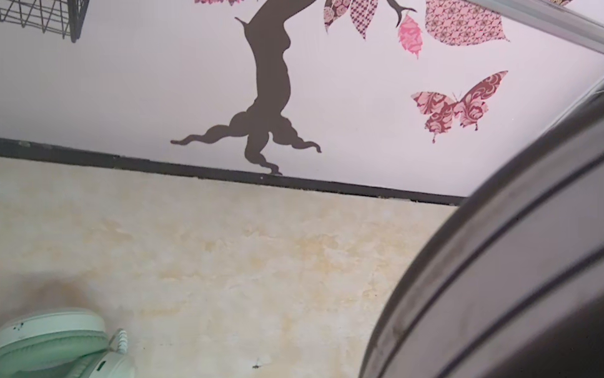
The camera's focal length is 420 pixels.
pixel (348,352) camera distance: 632 mm
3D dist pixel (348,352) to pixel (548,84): 580 mm
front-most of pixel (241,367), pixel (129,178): pixel (241,367)
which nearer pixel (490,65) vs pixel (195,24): pixel (195,24)
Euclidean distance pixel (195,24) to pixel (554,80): 624 mm
